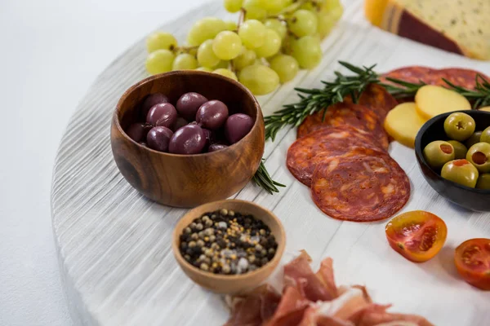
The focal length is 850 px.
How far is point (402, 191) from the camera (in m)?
0.576
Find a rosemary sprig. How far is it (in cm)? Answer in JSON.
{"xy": [321, 98], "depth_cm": 64.9}
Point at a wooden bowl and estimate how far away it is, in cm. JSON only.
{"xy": [187, 168], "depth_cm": 51.9}
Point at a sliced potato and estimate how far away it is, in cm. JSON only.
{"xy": [438, 101], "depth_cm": 63.4}
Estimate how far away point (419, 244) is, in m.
0.533
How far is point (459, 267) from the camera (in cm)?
52.0
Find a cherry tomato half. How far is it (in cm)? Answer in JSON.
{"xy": [416, 235], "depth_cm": 54.0}
